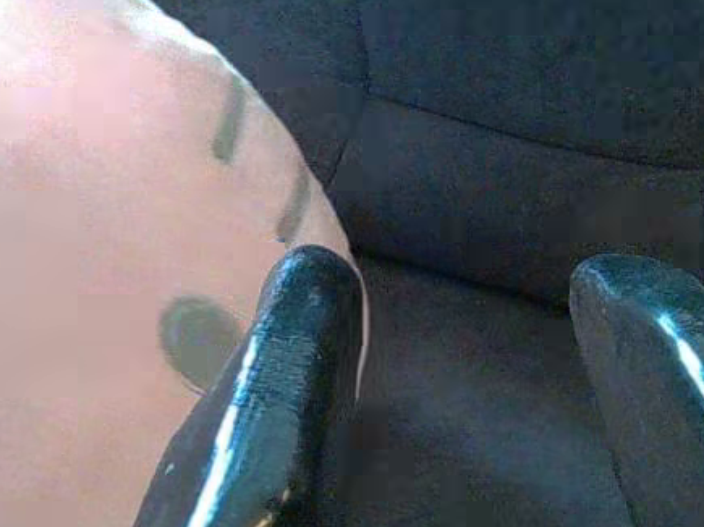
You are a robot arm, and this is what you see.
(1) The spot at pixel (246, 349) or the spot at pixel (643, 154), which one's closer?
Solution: The nearer one is the spot at pixel (246, 349).
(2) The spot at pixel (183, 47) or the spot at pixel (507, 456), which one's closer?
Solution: The nearer one is the spot at pixel (183, 47).
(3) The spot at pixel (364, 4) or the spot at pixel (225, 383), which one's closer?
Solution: The nearer one is the spot at pixel (225, 383).
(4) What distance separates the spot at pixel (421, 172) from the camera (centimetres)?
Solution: Estimated at 43.3 cm.
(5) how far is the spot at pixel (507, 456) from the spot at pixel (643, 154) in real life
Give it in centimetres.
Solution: 19.8 cm or so.
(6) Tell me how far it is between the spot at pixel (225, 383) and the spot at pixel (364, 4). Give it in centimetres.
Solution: roughly 36.5 cm
